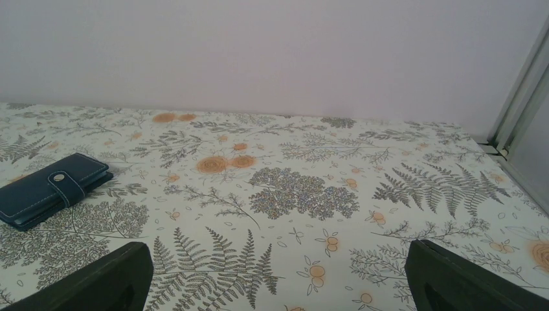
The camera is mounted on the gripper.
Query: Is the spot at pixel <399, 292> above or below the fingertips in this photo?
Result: Below
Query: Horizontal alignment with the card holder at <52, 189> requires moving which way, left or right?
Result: Left
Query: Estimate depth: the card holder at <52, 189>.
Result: 29.3 centimetres
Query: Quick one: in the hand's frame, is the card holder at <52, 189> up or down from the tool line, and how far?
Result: Down: 8.5 centimetres
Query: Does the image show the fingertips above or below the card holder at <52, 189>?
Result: Below
